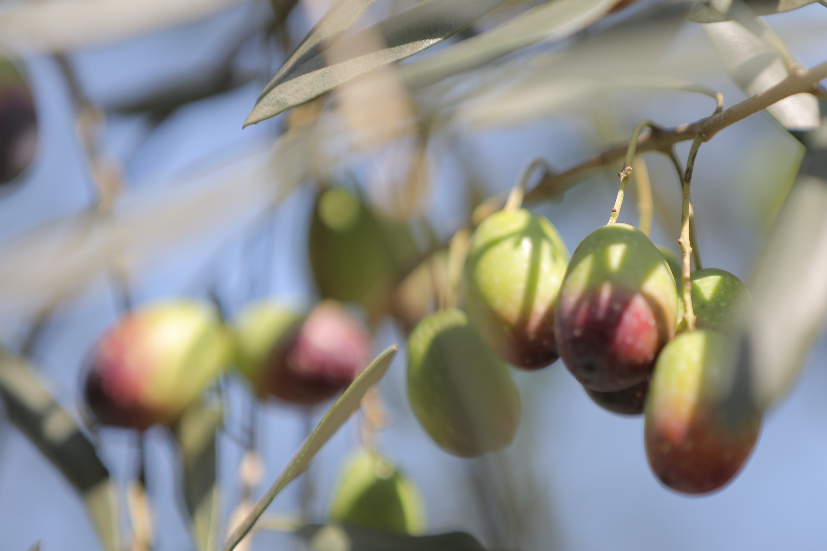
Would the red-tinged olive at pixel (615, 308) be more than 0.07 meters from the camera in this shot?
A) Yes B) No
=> A
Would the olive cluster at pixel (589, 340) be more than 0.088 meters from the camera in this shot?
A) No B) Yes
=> B
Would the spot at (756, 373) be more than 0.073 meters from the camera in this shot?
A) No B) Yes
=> B
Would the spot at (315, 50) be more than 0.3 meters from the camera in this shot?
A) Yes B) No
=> B
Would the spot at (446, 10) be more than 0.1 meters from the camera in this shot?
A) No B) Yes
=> B
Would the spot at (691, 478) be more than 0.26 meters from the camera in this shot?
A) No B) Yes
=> A
